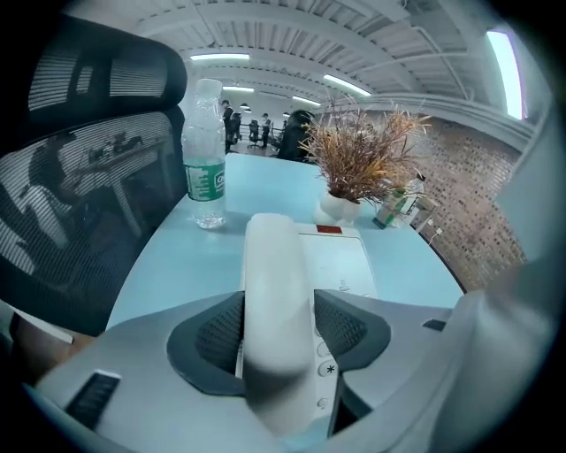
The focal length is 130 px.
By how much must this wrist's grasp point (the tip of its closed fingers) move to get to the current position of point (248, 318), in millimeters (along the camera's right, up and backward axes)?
(-34, -18, 21)

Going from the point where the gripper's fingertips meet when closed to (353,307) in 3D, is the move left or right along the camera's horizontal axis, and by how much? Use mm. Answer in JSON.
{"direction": "right", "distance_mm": 35}

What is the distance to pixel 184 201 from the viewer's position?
279mm

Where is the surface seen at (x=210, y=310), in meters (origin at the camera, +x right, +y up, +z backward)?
(-0.044, -0.052, -0.067)

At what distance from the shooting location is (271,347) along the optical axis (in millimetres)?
75

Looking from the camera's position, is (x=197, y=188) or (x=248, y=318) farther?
(x=197, y=188)

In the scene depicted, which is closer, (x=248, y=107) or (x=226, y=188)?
(x=226, y=188)

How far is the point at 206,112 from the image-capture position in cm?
12.1

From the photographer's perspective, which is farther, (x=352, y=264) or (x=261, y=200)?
(x=261, y=200)

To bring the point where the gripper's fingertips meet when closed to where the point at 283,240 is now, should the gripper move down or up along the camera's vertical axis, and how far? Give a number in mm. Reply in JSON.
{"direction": "up", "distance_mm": 40}

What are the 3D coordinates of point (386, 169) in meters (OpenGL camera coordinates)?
(0.171, 0.092, -0.177)

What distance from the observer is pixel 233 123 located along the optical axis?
2.862 meters

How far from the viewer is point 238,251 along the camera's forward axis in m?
0.206

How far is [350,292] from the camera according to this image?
0.128m

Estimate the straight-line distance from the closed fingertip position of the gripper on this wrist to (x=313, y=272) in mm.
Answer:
35

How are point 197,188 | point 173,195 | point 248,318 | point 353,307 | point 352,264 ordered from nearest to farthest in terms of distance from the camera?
1. point 353,307
2. point 248,318
3. point 352,264
4. point 197,188
5. point 173,195

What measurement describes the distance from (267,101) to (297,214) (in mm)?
5046

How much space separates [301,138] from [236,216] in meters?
1.174

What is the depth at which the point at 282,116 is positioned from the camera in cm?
371.9

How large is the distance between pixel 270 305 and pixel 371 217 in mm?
448

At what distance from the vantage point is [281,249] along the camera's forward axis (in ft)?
0.374

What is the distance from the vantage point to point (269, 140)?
4011 millimetres

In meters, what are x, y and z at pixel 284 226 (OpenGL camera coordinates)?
(0.002, -0.002, -0.134)

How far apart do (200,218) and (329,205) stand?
242mm

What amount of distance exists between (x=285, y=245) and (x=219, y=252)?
0.131 metres

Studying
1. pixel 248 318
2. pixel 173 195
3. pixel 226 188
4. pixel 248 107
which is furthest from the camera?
pixel 248 107

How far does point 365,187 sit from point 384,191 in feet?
0.130
